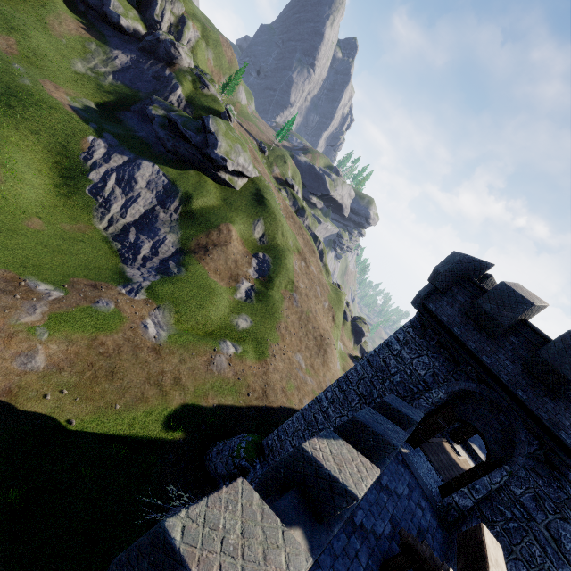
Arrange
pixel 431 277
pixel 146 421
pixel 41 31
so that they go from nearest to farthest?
pixel 431 277 → pixel 146 421 → pixel 41 31

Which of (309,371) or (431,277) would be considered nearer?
(431,277)

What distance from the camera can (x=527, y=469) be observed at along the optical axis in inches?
377

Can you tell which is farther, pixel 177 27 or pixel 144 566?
pixel 177 27

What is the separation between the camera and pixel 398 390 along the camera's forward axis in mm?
13195

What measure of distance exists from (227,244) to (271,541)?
3665 cm

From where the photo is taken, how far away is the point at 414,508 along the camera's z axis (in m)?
9.61

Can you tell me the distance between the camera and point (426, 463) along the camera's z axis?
12.8 m

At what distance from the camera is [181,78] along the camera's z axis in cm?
4981

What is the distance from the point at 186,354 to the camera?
22672 millimetres

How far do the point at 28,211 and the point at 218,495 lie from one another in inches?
1371

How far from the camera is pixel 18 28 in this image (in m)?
37.1

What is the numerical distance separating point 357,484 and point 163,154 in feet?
151

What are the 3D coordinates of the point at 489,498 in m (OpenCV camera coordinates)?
(7.11, 7.42, 9.95)

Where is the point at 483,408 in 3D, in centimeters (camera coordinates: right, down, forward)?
(821, 510, 1186)

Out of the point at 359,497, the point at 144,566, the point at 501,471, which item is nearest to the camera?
the point at 144,566

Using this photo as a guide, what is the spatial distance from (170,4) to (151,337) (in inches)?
2724

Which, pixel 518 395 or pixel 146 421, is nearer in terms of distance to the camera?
pixel 518 395

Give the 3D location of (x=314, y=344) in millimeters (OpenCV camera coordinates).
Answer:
(3742, 7657, 36844)

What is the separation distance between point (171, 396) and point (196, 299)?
455 inches

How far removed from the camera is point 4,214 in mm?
25062

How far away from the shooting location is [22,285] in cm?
1998

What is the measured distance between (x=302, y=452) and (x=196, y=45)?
78.9 meters
